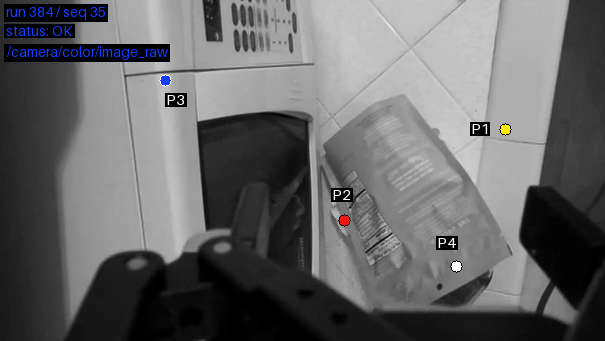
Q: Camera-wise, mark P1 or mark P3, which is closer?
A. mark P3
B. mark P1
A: A
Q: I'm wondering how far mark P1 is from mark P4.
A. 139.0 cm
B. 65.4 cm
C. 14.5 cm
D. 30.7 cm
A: C
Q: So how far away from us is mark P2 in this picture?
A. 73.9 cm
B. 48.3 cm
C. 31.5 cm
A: B
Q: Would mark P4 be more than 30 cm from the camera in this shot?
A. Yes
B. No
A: A
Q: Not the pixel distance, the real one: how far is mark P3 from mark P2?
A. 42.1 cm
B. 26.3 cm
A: B
